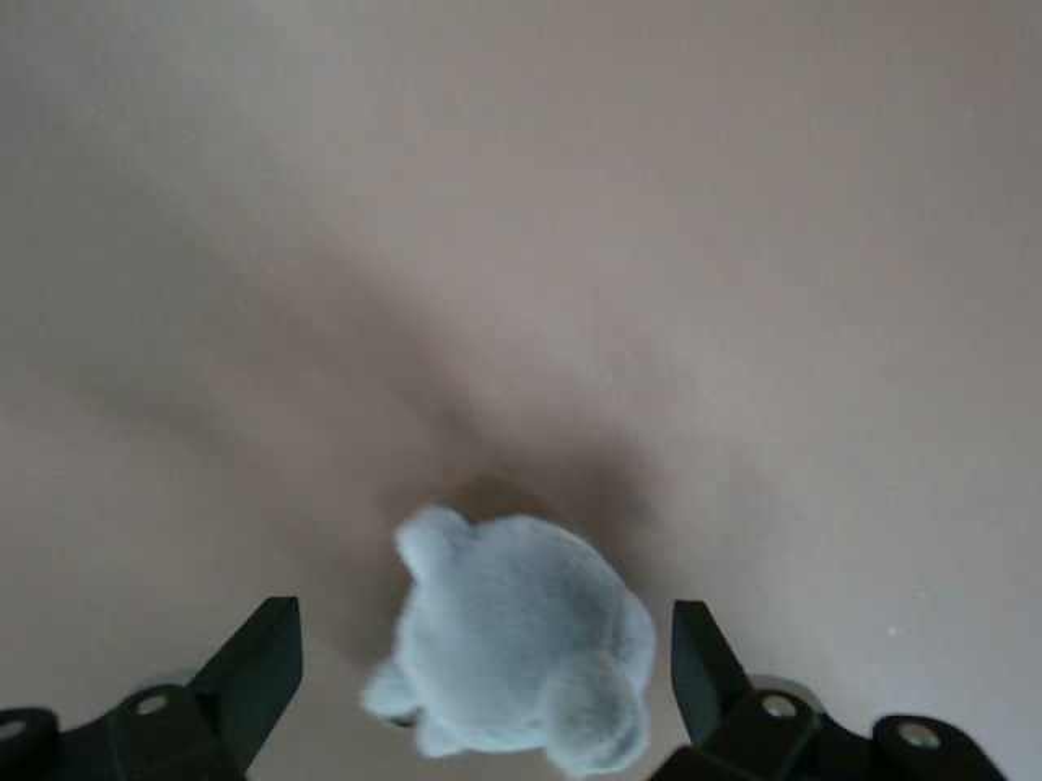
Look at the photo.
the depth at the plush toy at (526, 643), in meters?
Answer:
About 0.191 m
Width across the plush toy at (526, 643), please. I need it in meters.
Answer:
About 0.088 m
